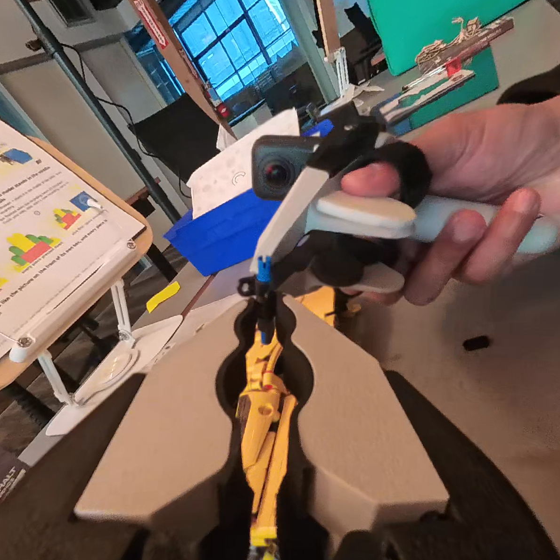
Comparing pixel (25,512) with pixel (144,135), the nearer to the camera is pixel (25,512).
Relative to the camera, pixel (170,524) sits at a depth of 0.058 meters.
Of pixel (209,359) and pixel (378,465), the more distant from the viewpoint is pixel (209,359).
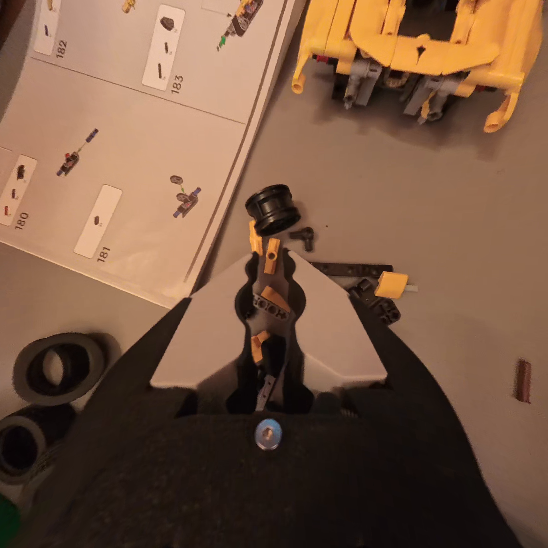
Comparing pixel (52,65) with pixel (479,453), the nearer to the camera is pixel (479,453).
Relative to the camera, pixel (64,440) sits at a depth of 0.138 meters.
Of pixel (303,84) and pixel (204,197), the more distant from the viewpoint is pixel (204,197).
